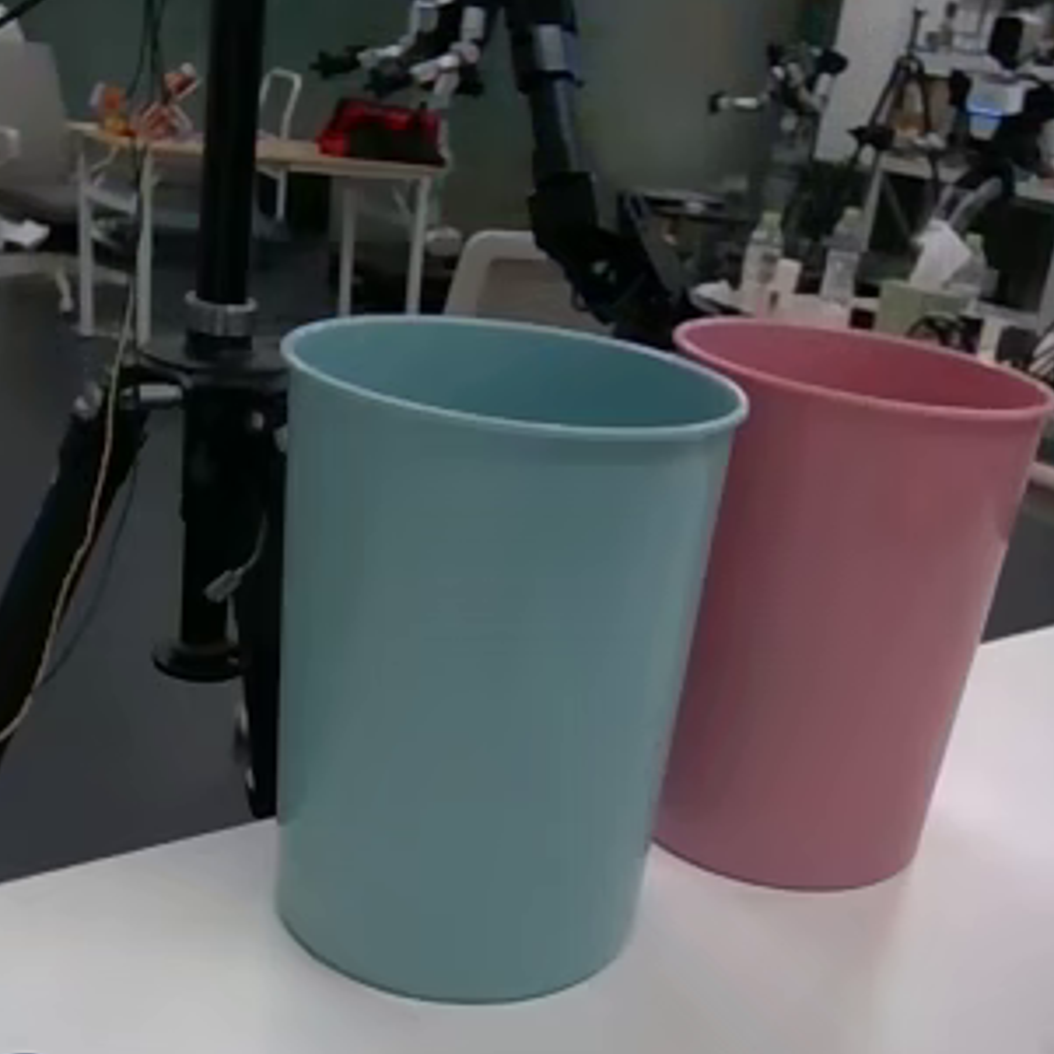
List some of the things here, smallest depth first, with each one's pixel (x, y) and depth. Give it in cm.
- light blue trash bin: [498, 534], 42.8 cm
- pink trash bin: [873, 484], 53.2 cm
- office chair: [502, 274], 195.6 cm
- plastic bottle: [765, 250], 264.0 cm
- plastic bottle: [845, 246], 295.7 cm

